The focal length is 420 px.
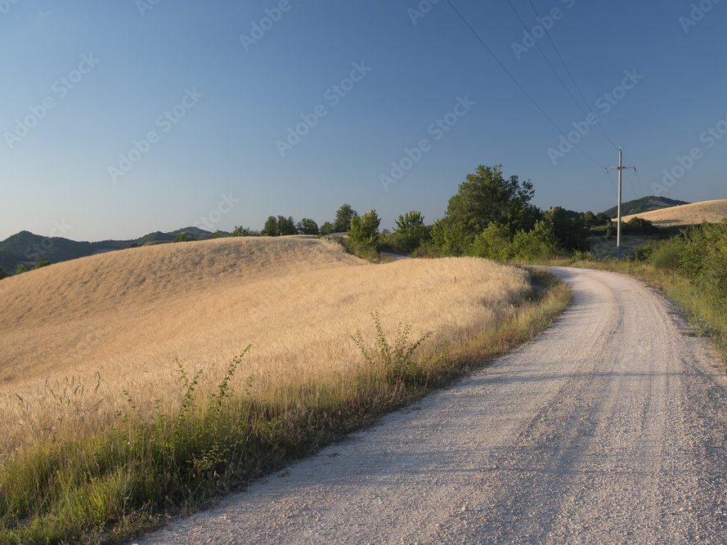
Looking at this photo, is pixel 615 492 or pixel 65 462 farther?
pixel 65 462

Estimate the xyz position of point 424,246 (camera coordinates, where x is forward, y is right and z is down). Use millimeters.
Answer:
(66095, 9579, -4105)

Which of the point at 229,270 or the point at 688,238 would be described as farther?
the point at 229,270

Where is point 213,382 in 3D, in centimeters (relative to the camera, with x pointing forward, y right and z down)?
(643, -227, 168)

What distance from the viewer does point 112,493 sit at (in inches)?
132

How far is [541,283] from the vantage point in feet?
77.9

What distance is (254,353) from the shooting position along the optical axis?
10485mm

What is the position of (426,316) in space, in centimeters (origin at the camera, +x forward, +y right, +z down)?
(1279, 193, 135)

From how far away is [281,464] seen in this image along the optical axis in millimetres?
4131

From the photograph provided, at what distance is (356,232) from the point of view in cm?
6309

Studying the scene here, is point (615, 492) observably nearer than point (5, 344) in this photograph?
Yes

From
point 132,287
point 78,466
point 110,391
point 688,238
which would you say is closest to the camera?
point 78,466

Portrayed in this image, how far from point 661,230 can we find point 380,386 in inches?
3205

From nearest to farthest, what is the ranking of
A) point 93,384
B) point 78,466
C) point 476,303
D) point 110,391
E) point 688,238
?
point 78,466 → point 110,391 → point 93,384 → point 476,303 → point 688,238

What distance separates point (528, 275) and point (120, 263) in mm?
39319

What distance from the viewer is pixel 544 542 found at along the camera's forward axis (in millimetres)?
2807

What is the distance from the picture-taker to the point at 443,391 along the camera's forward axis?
6.41 metres

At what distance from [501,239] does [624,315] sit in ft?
120

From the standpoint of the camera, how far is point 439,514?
125 inches

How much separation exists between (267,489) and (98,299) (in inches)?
1462

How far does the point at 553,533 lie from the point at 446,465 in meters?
1.19

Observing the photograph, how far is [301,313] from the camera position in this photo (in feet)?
68.9

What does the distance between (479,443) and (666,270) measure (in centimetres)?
2481
